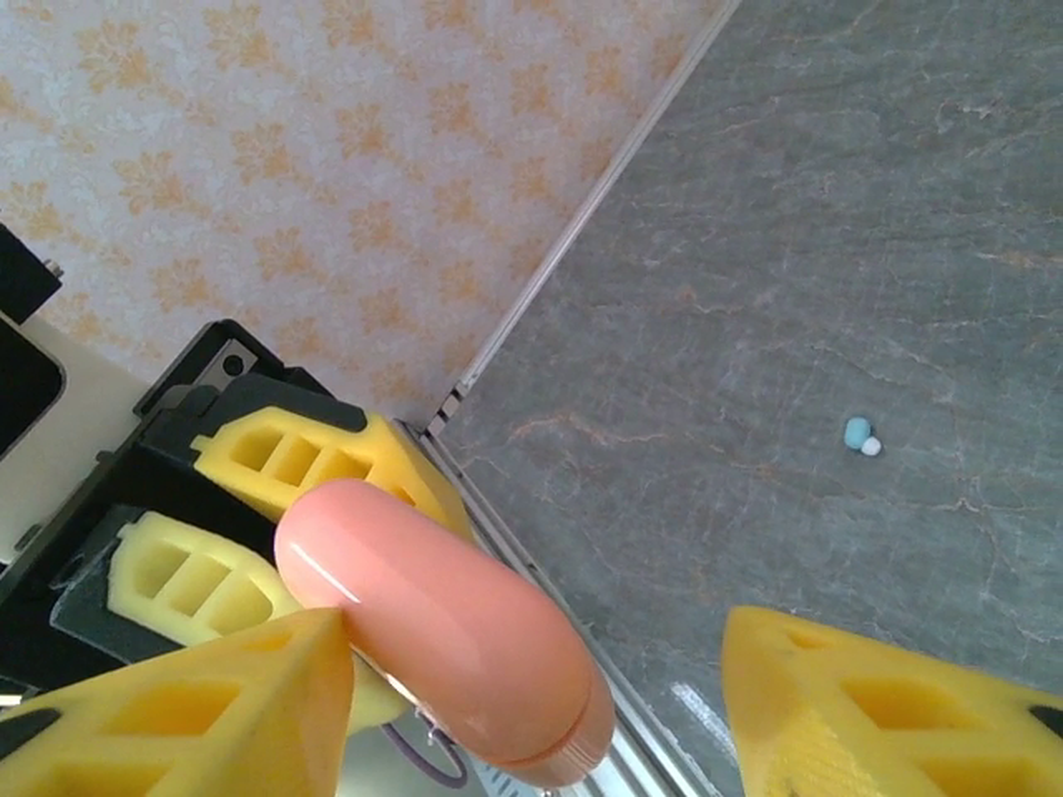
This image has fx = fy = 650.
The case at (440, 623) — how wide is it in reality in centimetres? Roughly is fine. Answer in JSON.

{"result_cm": 2}

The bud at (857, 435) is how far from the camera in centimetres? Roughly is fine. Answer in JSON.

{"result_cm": 43}

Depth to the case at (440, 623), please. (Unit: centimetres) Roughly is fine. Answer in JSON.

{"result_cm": 9}

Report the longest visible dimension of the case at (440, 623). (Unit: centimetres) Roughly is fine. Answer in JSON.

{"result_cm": 6}

